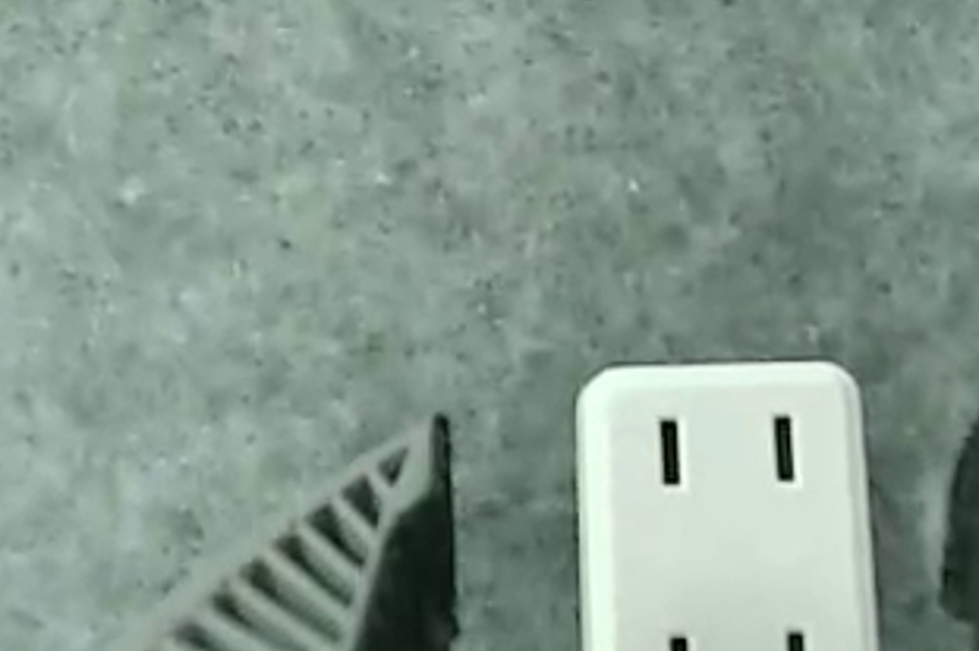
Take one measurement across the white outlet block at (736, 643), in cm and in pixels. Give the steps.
Real span ≈ 3.0 cm
Endpoints: (584, 648), (876, 639)
Apparent span = √((876 − 584)² + (648 − 639)²) = 292 px
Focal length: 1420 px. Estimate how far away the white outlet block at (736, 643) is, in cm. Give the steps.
Depth = focal length × real span ÷ apparent span = 1420 × 3.0 ÷ 292 = 14.6 cm
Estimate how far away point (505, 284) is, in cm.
17.2
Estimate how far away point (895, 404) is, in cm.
17.2
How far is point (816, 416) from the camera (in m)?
0.149
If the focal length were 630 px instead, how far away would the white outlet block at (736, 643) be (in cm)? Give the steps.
Depth = focal length × real span ÷ apparent span = 630 × 3.0 ÷ 292 = 6.5 cm
